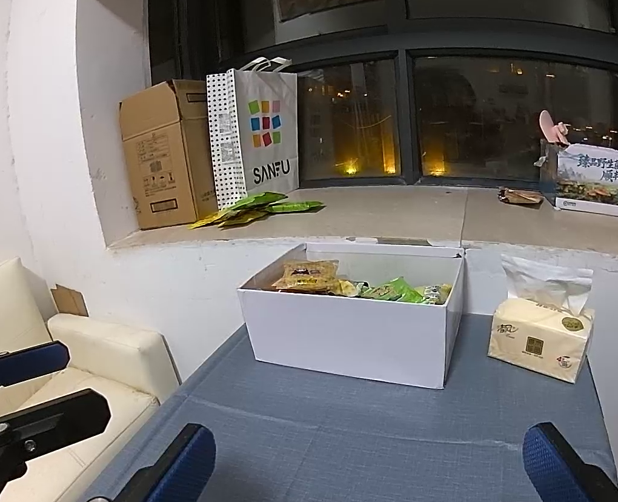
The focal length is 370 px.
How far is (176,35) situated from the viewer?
1.14m

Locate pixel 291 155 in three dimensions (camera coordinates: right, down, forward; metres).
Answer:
(-0.063, -0.309, 1.179)

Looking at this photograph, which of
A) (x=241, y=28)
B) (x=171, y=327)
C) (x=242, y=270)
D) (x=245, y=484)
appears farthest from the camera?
(x=241, y=28)

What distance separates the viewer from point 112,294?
0.99m

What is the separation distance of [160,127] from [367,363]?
796mm

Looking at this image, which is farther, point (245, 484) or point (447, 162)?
point (447, 162)

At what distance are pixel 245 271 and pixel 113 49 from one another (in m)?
0.80

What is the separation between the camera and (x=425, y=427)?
1.173 feet

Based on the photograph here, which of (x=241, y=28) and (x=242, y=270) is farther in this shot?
(x=241, y=28)

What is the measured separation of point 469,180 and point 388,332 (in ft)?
2.49

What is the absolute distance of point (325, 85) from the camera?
43.88 inches

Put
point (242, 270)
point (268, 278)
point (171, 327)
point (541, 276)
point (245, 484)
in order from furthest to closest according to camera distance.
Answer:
point (171, 327) > point (242, 270) > point (268, 278) > point (541, 276) > point (245, 484)

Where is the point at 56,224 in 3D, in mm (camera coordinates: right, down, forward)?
(-840, -129, 1029)

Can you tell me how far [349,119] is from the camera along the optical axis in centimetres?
112.4

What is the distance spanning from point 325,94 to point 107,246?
2.583 ft

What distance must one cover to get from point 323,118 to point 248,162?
32.6 centimetres

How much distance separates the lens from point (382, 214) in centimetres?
76.1

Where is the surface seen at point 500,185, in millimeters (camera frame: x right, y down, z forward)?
(536, -207, 960)

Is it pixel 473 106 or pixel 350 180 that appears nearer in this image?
pixel 473 106

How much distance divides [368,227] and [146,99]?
68.6 centimetres

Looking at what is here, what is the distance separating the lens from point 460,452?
0.31 metres

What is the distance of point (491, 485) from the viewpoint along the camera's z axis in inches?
10.41

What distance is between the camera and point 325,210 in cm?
86.0
